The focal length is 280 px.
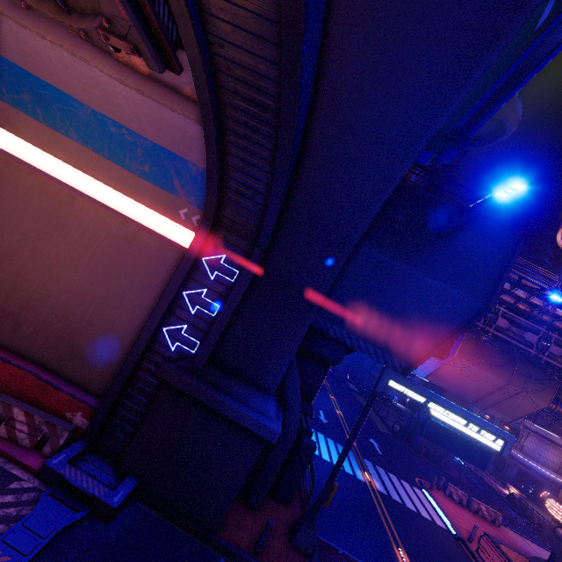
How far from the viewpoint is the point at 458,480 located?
2866cm

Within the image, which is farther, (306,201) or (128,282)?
(128,282)

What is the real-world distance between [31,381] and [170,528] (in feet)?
22.5

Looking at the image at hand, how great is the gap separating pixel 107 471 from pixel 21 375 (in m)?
4.56

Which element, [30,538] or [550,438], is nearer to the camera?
[30,538]

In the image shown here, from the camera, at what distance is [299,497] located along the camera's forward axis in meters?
13.0

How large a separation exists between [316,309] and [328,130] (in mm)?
5647

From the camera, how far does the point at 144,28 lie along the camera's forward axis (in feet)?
17.1

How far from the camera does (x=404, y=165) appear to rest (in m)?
6.34

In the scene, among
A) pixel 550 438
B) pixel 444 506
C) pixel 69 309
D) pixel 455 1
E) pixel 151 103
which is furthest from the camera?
pixel 550 438

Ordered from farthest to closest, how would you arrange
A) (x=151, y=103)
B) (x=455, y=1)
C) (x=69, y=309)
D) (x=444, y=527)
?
(x=444, y=527) > (x=69, y=309) > (x=151, y=103) > (x=455, y=1)

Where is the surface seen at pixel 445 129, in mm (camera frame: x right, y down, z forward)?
(3939, -3624, 6723)

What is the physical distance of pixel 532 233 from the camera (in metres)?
59.1

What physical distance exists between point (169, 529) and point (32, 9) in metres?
14.1

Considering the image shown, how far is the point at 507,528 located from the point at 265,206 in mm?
32278

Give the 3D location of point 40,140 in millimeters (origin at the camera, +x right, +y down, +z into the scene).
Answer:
(-8707, -5078, 10188)

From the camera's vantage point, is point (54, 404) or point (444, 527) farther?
point (444, 527)

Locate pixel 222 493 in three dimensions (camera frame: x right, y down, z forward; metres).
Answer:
(-1.89, 6.90, 9.10)

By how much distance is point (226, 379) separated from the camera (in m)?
9.67

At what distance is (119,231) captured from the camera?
1077 centimetres

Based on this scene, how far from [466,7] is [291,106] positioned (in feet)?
9.37

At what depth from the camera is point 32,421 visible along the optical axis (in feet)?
28.8

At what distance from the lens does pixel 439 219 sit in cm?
973
